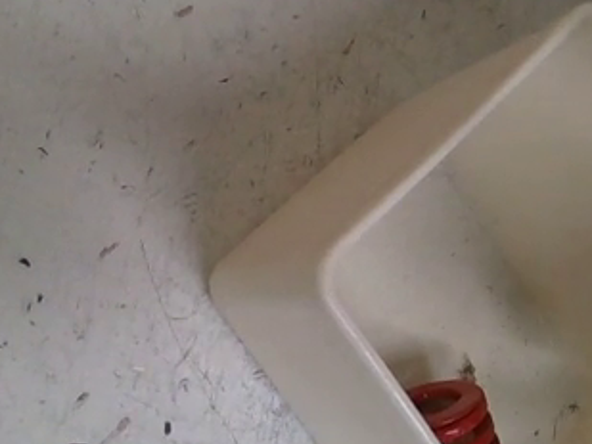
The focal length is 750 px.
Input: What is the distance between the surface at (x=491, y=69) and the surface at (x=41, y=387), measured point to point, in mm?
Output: 137 millimeters.
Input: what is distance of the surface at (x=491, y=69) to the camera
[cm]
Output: 19.0 centimeters.
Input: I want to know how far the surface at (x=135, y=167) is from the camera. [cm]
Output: 19.7 centimeters.
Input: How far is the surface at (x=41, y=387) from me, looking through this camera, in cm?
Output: 18.0 centimeters.
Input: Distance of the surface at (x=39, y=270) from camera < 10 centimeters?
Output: No.
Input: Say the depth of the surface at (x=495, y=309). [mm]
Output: 255 millimeters.
